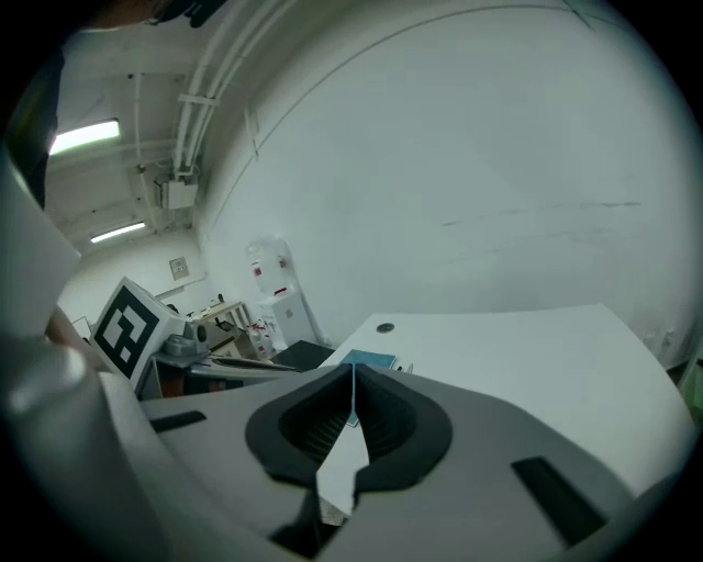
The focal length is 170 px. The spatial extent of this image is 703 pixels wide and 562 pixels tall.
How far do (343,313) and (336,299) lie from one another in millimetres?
111

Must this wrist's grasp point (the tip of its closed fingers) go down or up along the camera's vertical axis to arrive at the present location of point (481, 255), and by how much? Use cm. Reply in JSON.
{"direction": "up", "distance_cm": 16.2}

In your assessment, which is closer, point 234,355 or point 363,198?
point 363,198

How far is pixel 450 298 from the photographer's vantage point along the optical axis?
70.2 centimetres

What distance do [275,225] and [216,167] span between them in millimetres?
1731

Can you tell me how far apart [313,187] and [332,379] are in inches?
42.81

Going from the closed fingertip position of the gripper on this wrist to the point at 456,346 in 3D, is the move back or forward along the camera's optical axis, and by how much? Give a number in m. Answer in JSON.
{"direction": "forward", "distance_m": 0.283}

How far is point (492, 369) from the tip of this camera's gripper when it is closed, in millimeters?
383

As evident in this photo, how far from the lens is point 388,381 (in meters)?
0.083

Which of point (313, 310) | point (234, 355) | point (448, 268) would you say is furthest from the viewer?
point (313, 310)

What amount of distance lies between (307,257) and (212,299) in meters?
4.724

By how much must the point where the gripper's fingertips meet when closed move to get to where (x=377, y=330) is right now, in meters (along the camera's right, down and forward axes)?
(0.094, 0.127, 0.481)

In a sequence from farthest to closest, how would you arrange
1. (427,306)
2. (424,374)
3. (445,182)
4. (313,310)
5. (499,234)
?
(313,310) → (427,306) → (445,182) → (499,234) → (424,374)

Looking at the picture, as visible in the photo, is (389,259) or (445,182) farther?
(389,259)

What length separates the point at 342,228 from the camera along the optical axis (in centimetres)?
93.2

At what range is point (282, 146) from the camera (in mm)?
947

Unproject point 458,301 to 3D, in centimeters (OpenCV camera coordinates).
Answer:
(48.3, 9.1, 68.6)

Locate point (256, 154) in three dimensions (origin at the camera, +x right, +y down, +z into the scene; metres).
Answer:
(-0.848, -1.119, 1.121)

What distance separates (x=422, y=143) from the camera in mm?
551

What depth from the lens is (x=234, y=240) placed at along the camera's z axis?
1.873 meters

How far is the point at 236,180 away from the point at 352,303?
1815 millimetres

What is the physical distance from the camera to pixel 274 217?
125.1 centimetres

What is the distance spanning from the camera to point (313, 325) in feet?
4.619

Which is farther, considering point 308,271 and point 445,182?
point 308,271

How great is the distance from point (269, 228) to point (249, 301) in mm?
1377

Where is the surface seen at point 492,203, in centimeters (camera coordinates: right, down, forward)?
(53.8, -30.2, 49.5)

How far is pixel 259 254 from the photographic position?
1163 mm
